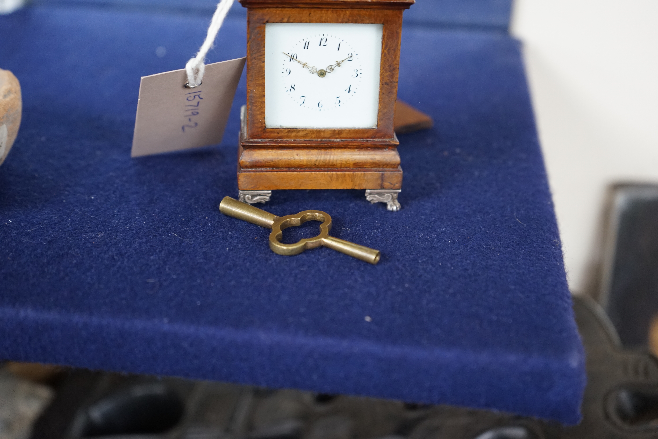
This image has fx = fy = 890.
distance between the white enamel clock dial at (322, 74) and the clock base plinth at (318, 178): 33 mm
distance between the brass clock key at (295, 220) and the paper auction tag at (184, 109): 59 mm
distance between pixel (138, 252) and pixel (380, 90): 88 mm
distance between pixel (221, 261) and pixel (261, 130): 43 mm
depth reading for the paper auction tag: 301 mm
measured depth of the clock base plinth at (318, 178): 282 mm
